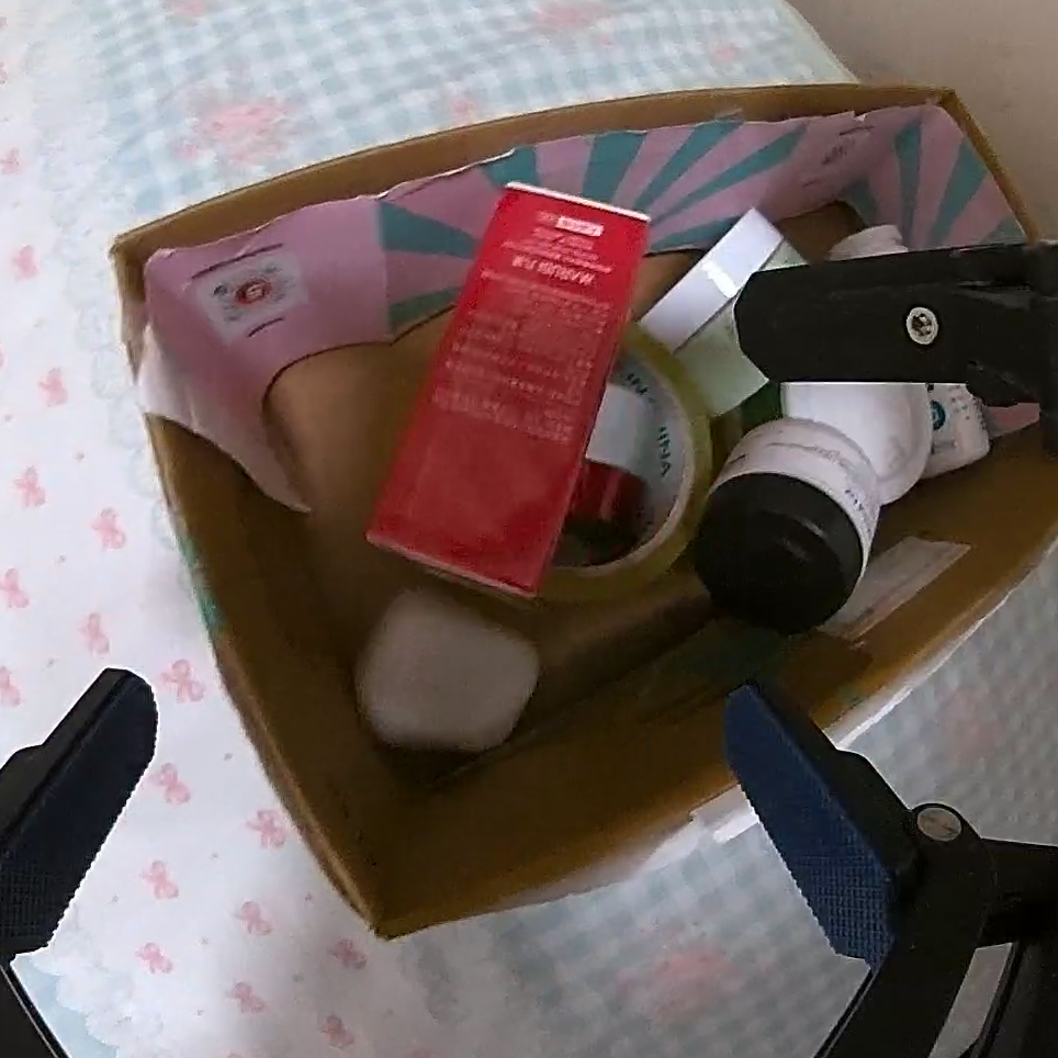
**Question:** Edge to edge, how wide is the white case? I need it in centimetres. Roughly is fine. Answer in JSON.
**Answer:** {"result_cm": 5}

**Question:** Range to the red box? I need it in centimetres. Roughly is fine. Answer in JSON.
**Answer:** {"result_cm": 14}

